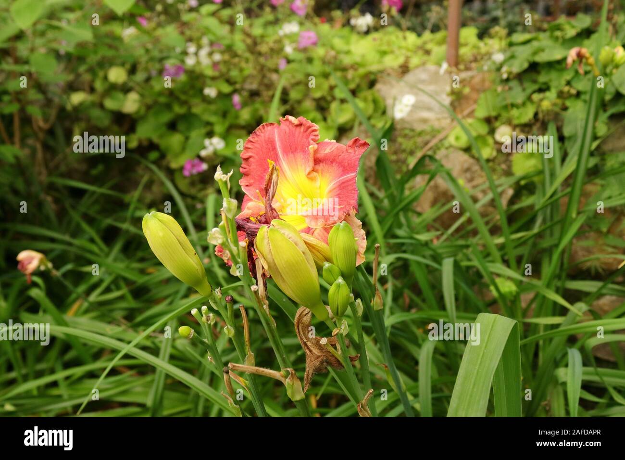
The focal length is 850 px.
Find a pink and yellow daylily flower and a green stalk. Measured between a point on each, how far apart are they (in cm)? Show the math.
Pink and yellow daylily flower: pixel (300, 179), depth ≈ 60.2 cm
Green stalk: pixel (381, 338), depth ≈ 61.4 cm
Gap across the image ≈ 12.8 cm
Depth gap = 61.4 - 60.2 = 1.2 cm
Distance = √(gap across the image² + depth gap²) = √(12.8² + 1.2²) = 12.9 cm
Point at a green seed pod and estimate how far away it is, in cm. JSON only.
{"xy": [175, 250], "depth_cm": 54.9}
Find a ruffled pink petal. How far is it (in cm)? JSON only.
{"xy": [279, 151], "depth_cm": 59.1}
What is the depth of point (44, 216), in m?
1.832
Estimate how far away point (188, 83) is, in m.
1.871
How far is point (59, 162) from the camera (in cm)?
191.6
